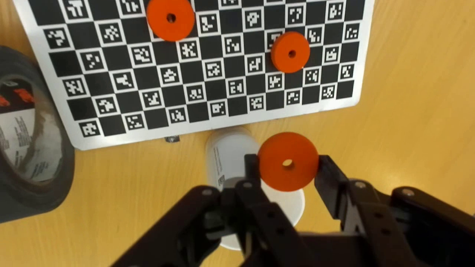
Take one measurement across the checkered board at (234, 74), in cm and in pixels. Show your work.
Actual size ≈ 29.9 cm
Edge pixels: (43, 74), (363, 74)
Apparent size = 363 - 43 = 320 px
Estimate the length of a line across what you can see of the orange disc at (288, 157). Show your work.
Actual size ≈ 3.5 cm
Edge pixels: (286, 132), (291, 191)
Apparent size = √((291 - 286)² + (191 - 132)²) = 59 px
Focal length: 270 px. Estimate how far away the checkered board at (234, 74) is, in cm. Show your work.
Depth = focal length · actual size / apparent size = 270 · 29.9 / 320 = 25.2 cm
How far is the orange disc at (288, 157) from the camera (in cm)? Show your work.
Depth = focal length · actual size / apparent size = 270 · 3.5 / 59 = 16.0 cm
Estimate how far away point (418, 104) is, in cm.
36.0
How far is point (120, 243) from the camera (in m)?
0.356
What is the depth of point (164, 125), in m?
0.265
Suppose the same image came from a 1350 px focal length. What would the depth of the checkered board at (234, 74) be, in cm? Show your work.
Depth = focal length · actual size / apparent size = 1350 · 29.9 / 320 = 126.1 cm
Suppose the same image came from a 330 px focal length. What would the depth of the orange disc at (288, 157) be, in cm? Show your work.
Depth = focal length · actual size / apparent size = 330 · 3.5 / 59 = 19.6 cm
